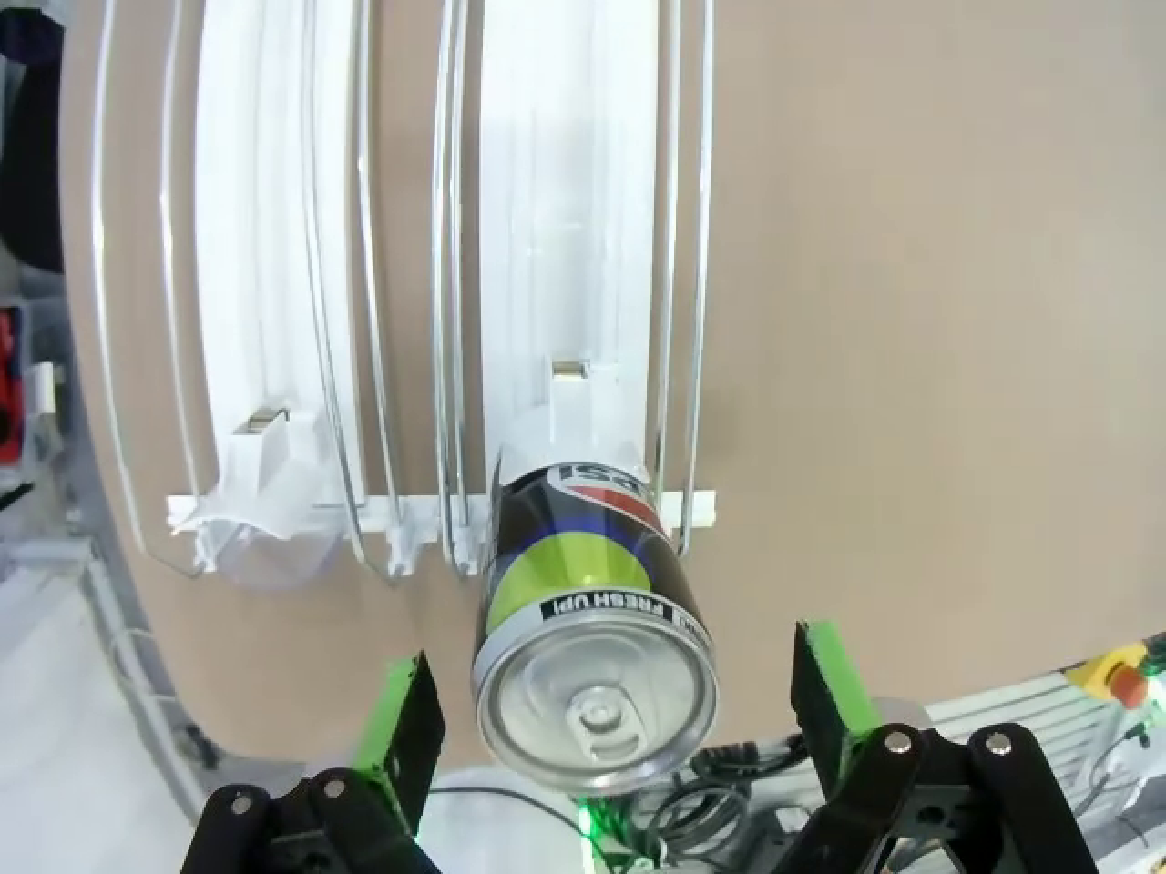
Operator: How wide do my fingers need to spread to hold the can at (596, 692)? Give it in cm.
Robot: around 5 cm
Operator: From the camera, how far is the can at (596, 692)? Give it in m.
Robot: around 0.14 m
